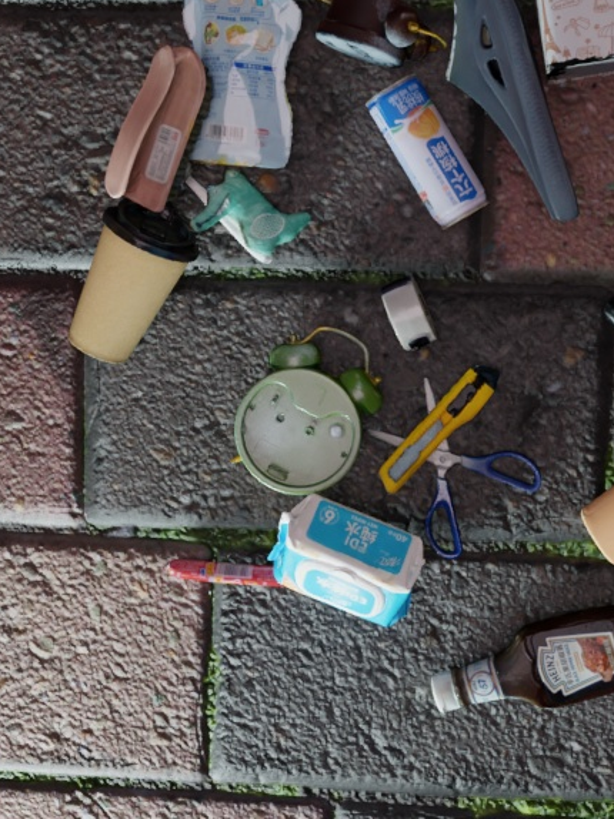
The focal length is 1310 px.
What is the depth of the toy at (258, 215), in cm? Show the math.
Edge pixels: (207, 187), (294, 240)
True size across the line of sight ≈ 9.3 cm
Size in the image = √((294 - 207)² + (240 - 187)²) = 102 px
Distance = focal length · true size / size in the image = 1310 · 9.3 / 102 = 119.4 cm
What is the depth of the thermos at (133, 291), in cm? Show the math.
Edge pixels: (157, 211), (112, 363)
True size across the line of sight ≈ 14.5 cm
Size in the image = √((157 - 112)² + (363 - 211)²) = 159 px
Distance = focal length · true size / size in the image = 1310 · 14.5 / 159 = 119.5 cm
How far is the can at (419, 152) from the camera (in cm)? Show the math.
Edge pixels: (389, 87), (466, 218)
True size across the line of sight ≈ 13.7 cm
Size in the image = √((466 - 389)² + (218 - 87)²) = 152 px
Distance = focal length · true size / size in the image = 1310 · 13.7 / 152 = 118.1 cm
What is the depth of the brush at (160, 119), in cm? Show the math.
Edge pixels: (186, 47), (130, 200)
True size across the line of sight ≈ 14.5 cm
Size in the image = √((186 - 130)² + (200 - 47)²) = 163 px
Distance = focal length · true size / size in the image = 1310 · 14.5 / 163 = 116.5 cm
